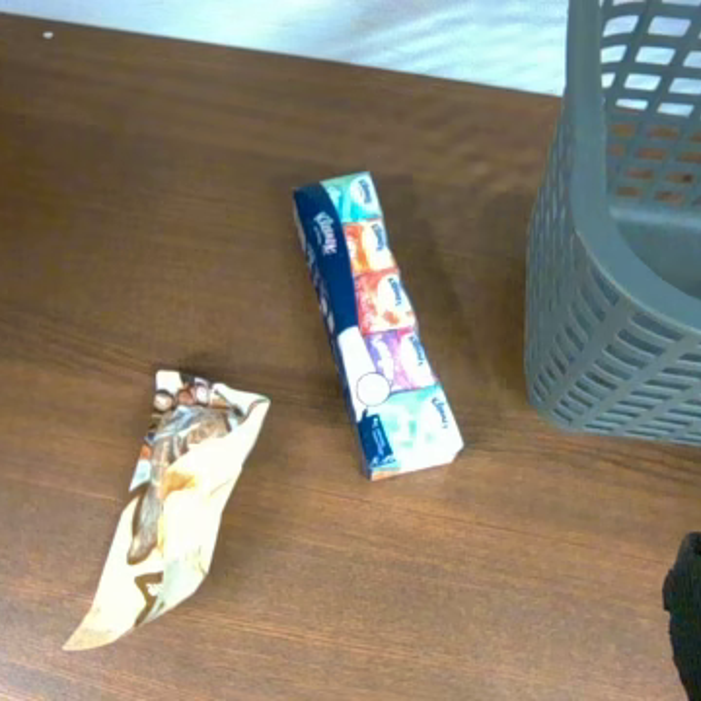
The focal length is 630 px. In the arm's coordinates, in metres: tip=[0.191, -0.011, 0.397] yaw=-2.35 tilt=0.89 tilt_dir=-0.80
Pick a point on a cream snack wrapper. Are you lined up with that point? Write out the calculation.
Cream snack wrapper: at (205, 415)
Going straight down, the gripper lands at: (337, 631)
Offset right in the picture ≈ -0.102 m
Offset up in the picture ≈ 0.148 m
Picture right, in the arm's axes = (cos(yaw), sin(yaw)) = (cos(-2.35), sin(-2.35)) = (-0.703, -0.711)
Picture up, in the arm's axes = (-sin(yaw), cos(yaw)) = (0.711, -0.703)
Move = offset right * picture right + offset up * picture up = -0.102 * (-0.703, -0.711) + 0.148 * (0.711, -0.703) = (0.177, -0.032) m
Goal = tip + move = (0.191, -0.011) + (0.177, -0.032) = (0.368, -0.043) m
Length of the move = sqrt(0.177^2 + (-0.032)^2) = 0.180 m
Lined up (within 0.02 m)? 0.180 >= 0.02, so no
